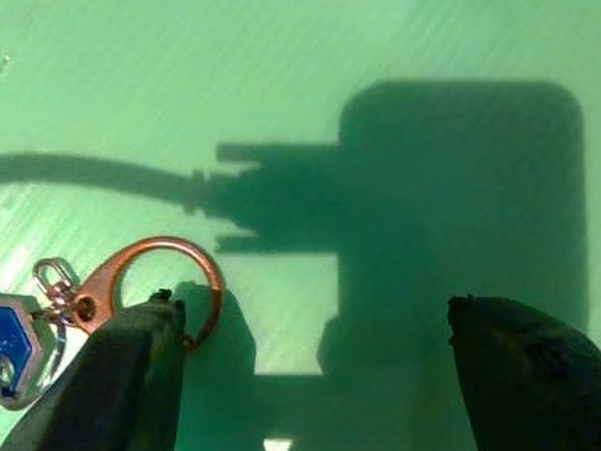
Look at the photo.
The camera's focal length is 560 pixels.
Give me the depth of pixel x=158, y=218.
0.113 meters
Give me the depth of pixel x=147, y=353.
0.074 meters
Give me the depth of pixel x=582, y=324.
0.114 meters
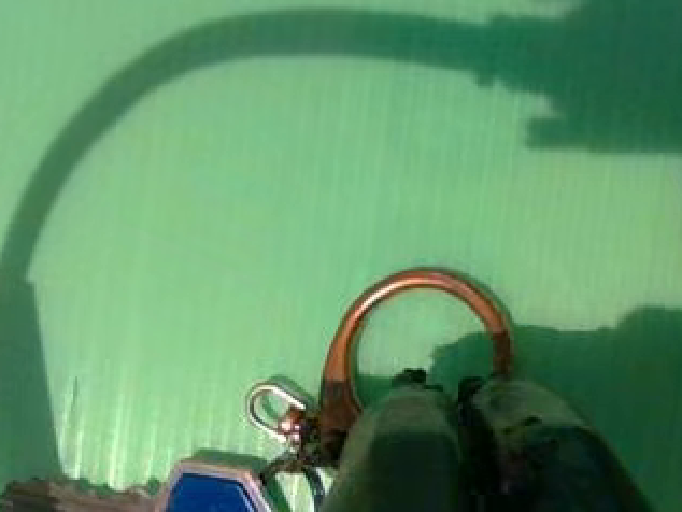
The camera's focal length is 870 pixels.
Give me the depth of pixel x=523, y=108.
0.113 meters
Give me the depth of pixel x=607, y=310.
0.110 meters
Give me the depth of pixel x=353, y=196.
0.120 meters
